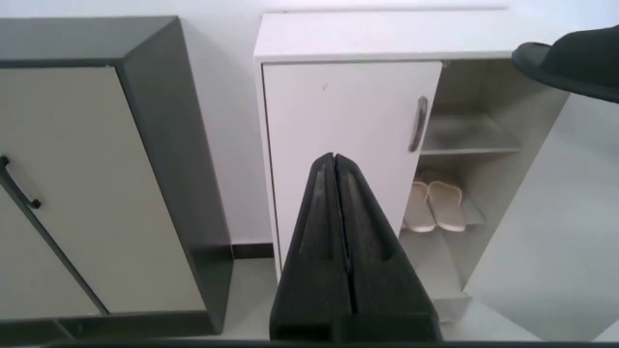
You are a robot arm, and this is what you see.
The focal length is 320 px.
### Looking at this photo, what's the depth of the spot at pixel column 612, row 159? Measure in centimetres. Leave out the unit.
45.6

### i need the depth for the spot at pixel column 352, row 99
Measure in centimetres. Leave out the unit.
42.1

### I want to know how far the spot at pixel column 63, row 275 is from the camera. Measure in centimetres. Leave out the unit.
61.5

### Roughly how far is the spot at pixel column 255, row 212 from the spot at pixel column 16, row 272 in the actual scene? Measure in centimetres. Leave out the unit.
50.9

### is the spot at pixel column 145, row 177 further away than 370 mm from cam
yes

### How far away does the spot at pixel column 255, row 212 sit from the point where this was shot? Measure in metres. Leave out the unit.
0.887

